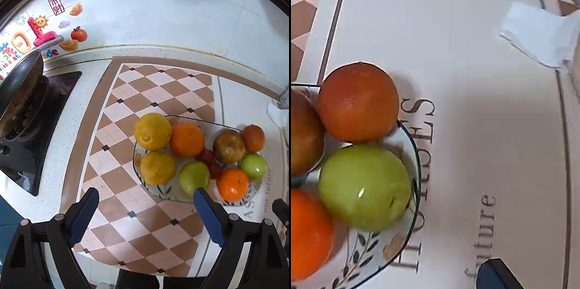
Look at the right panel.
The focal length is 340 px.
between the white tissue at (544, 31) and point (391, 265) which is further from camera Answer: white tissue at (544, 31)
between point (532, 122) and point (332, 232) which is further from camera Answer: point (532, 122)
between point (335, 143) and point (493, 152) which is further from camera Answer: point (493, 152)
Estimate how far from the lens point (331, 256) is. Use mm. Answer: 218
